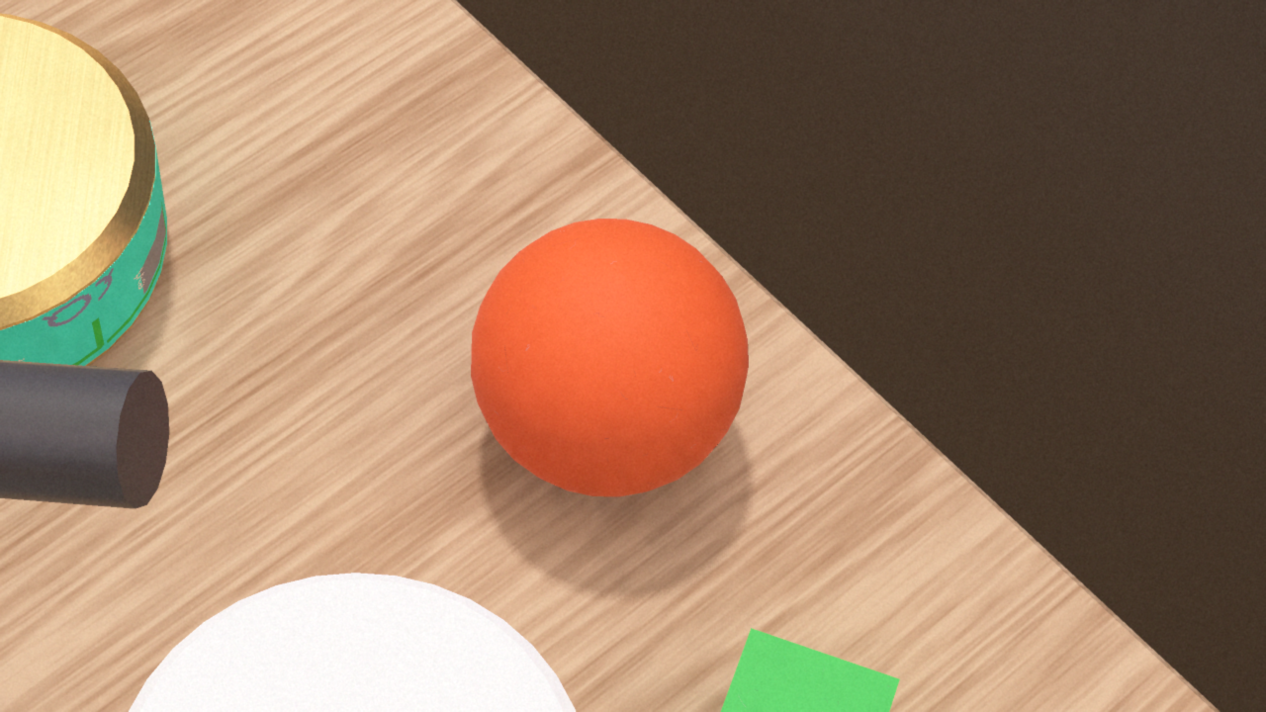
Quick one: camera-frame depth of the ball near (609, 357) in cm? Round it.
48
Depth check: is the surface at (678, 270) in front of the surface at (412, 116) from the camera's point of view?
Yes
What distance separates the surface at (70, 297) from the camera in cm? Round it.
51
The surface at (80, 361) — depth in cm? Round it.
52
